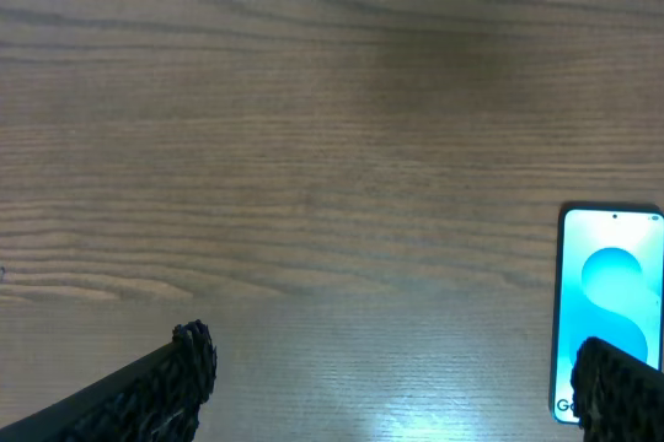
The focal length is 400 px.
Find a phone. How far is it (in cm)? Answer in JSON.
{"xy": [609, 305], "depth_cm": 28.9}
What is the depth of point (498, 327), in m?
0.302
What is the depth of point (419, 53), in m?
0.310
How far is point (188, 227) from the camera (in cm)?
31.7
